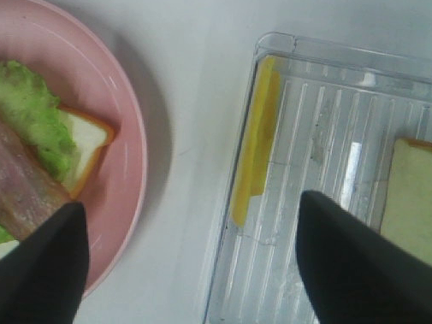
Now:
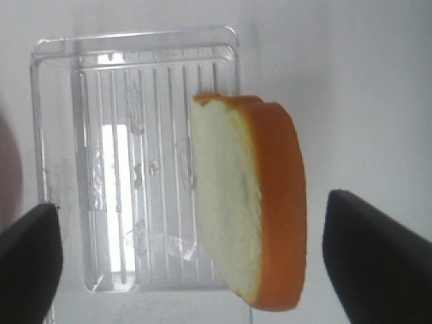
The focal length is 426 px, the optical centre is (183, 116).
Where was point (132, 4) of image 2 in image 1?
[351, 17]
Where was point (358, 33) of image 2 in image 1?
out of view
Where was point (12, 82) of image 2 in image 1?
[188, 67]
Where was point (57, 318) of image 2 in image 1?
out of view
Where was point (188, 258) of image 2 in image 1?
hidden
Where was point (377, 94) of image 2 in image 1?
out of view
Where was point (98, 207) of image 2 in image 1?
[249, 232]
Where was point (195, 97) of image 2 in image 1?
[405, 140]
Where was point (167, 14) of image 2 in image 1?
[388, 39]
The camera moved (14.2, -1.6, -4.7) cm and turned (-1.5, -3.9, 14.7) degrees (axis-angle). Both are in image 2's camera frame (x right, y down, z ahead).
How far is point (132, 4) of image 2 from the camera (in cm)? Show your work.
Match in image 1: (351, 17)
Lens distortion: small
With the camera's turn undone = (351, 17) rotated by (1.5, 3.9, -14.7) degrees = (353, -42)
Shift in x = 353 - 132 = 221 px
Pixels from centre = 353 - 183 = 170 px
Depth = (focal length * move right - pixels from centre * move ahead) / shift = (426 * 14.2 - 170 * (-4.7)) / 221 = (6049.2 - (-799)) / 221 = 6848.2 / 221 = 31.0 cm
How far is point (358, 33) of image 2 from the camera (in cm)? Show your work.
Match in image 1: out of view, so can't triangulate
Depth by eye ≈ 29.6 cm
